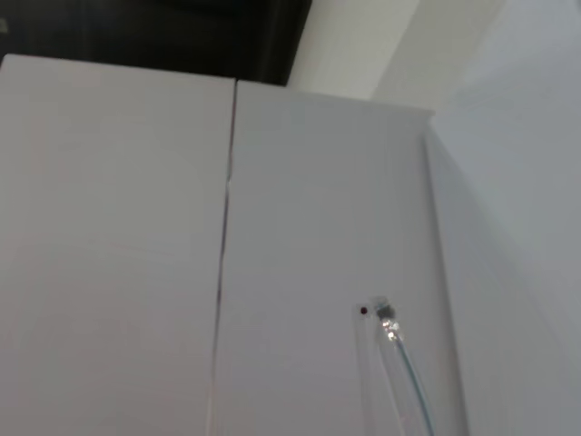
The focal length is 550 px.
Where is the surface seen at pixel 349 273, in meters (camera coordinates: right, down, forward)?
(0.078, 0.082, 0.822)

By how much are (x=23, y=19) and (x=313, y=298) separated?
93.54 inches

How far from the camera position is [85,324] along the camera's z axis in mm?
721

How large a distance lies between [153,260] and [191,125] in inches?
8.59

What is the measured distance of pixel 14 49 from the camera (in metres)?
2.652

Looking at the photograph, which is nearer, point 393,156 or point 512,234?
point 512,234

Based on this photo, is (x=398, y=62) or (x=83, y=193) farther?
(x=398, y=62)

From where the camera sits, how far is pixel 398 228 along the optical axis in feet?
2.845

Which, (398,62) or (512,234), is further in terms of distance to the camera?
(398,62)

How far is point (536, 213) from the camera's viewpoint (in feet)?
2.068

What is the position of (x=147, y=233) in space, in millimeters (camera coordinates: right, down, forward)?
(-210, 21, 778)

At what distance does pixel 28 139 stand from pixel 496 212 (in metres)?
0.646

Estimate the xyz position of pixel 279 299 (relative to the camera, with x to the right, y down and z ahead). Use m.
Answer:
(-0.025, 0.113, 0.778)

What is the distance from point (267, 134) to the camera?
34.38 inches

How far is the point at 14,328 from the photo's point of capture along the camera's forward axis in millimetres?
701

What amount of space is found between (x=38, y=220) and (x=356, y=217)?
45.6 cm

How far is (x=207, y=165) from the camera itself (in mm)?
830

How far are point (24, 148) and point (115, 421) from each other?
0.393 m

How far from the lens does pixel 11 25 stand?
100.12 inches

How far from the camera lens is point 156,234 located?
78.0 cm

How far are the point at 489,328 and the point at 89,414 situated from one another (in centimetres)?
50.9
